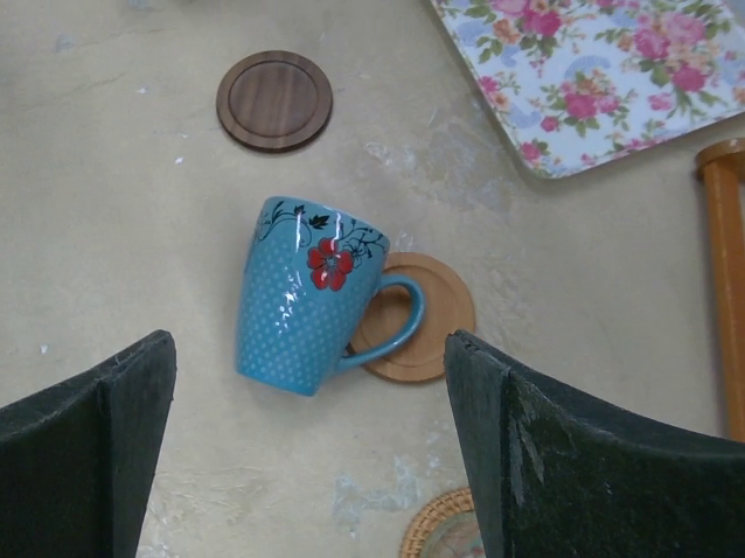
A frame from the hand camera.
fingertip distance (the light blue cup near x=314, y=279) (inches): 5.0
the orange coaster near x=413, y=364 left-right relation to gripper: right
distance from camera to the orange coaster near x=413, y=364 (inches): 13.1
